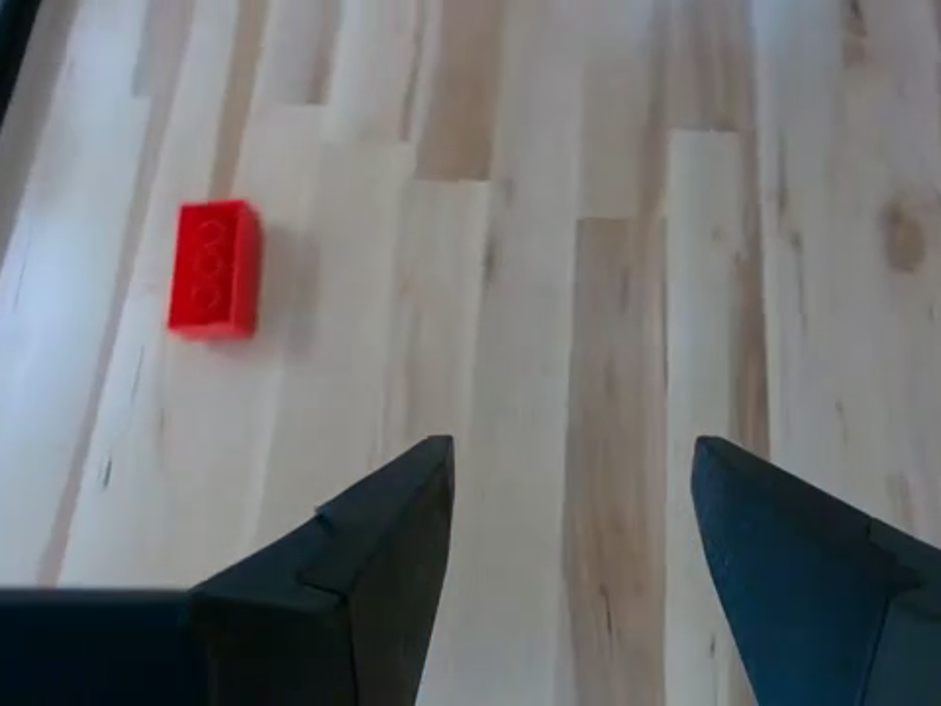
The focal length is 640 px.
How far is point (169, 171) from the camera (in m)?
0.335
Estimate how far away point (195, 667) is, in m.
0.036
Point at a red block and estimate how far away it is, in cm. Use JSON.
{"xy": [218, 224], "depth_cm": 29.9}
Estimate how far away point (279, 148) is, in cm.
33.5
